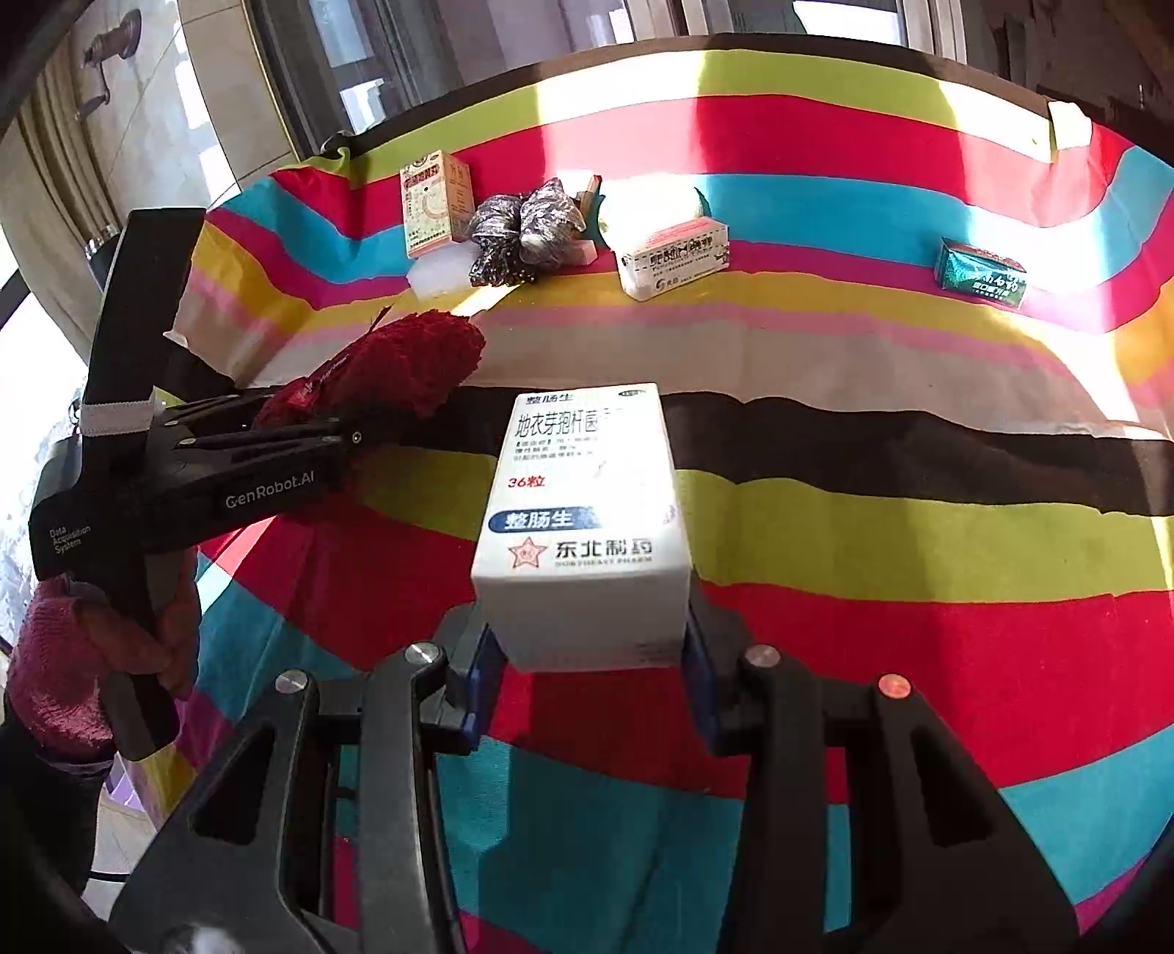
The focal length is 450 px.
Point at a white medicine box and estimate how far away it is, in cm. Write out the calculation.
Position in the image: (587, 521)
Edges: (480, 536), (683, 522)
Apparent span = √((683 − 480)² + (536 − 522)²) = 203 px
Real span ≈ 4.0 cm
Depth = focal length × real span ÷ apparent span = 450 × 4.0 ÷ 203 = 8.9 cm
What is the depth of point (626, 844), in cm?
9.1
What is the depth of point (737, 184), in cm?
27.9
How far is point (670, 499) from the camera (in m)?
0.090
